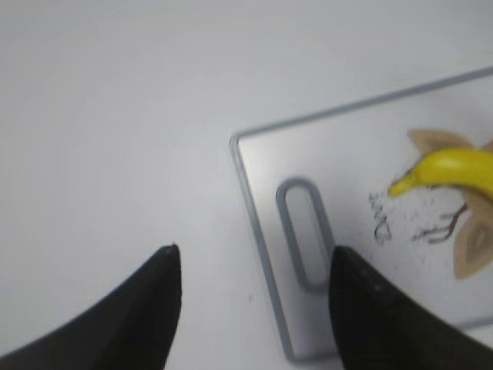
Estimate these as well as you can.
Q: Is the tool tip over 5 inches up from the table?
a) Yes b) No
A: a
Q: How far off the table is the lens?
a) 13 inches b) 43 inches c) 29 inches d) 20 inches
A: a
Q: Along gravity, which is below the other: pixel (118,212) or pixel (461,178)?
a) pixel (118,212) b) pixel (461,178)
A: a
